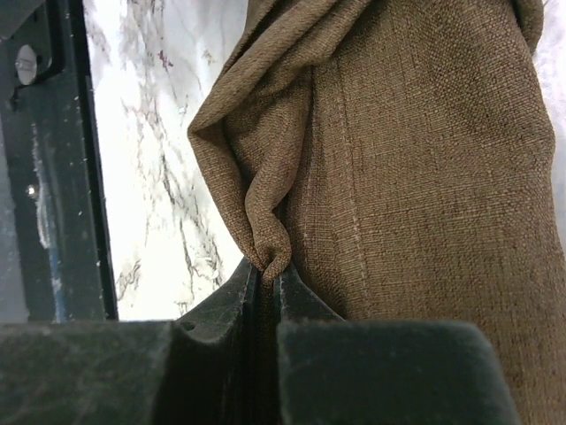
Calculate the distance from pixel column 27, row 251 to pixel column 304, row 231. Measure in mm. Digits only. Answer: 294
If I'm looking through this camera, how far away is pixel column 195, row 216? Measure in mm. Digits only. Answer: 199
Please report the distance between the lens and pixel column 550, row 406. Measure in mm. Digits only. Answer: 101
What is the range offset of pixel column 27, row 251 behind pixel column 450, row 260? Measure in mm. Digits only. Answer: 196
Compute the depth of pixel column 304, row 231 in camera coordinates. Measure in mm. Digits only. Answer: 144
Pixel column 195, row 216 is how far from pixel column 350, row 241? Measure in mm. Digits only. Answer: 102
Find the depth of pixel column 350, row 241. Measure in mm. Digits only. Answer: 134
